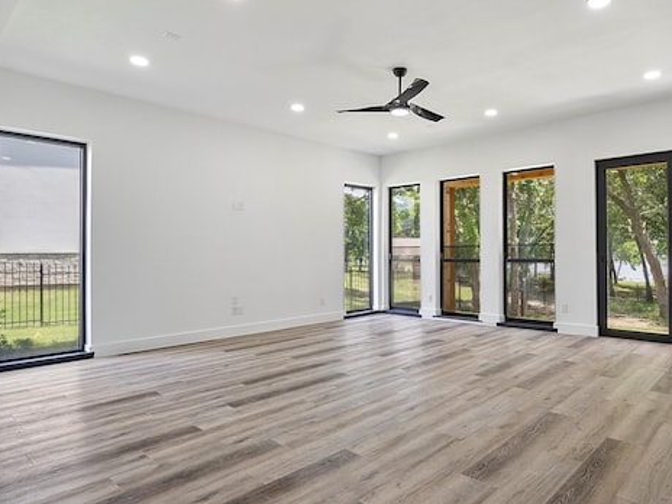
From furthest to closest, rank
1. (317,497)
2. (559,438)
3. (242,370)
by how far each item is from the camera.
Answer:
(242,370), (559,438), (317,497)

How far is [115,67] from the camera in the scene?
4.67 meters

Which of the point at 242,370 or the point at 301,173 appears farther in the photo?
the point at 301,173

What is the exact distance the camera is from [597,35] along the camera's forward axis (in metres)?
3.61

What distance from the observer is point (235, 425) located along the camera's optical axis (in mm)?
3150

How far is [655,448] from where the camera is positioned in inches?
98.3

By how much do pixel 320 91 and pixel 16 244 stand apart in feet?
11.5

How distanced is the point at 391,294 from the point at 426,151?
105 inches

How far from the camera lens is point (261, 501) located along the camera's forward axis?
2.18 m

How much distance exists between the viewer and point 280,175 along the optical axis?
7.01m

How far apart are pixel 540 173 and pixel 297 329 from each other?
14.0 feet

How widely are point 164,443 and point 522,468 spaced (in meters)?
2.05

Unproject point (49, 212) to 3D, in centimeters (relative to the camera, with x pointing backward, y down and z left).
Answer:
(-533, -43, 302)

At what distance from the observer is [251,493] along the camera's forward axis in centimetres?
226

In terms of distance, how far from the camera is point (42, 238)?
5.27 meters

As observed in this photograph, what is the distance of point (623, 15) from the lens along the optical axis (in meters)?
3.29

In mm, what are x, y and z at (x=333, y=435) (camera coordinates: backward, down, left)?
(-2903, 1131, 2)

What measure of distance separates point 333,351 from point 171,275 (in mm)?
2209

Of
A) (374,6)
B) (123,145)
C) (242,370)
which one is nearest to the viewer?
(374,6)

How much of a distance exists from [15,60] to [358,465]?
4714 mm

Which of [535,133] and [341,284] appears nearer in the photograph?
[535,133]

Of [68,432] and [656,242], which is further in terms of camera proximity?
[656,242]

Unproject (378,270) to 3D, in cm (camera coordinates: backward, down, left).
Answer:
(-855, 33, -81)
